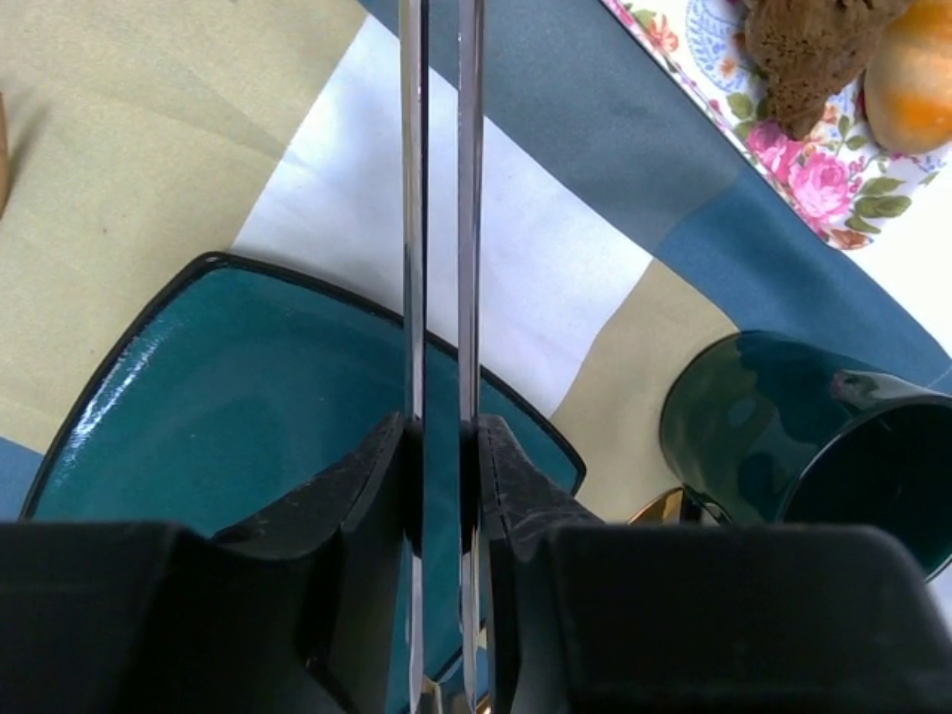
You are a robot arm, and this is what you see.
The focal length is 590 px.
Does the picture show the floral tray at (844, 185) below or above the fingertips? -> In the picture, the floral tray at (844, 185) is above the fingertips.
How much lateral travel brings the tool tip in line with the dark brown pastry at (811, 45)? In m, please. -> Maybe 0.120 m right.
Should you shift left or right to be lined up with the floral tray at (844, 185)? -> Should be right.
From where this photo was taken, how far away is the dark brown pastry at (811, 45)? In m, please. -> It's 0.193 m away.
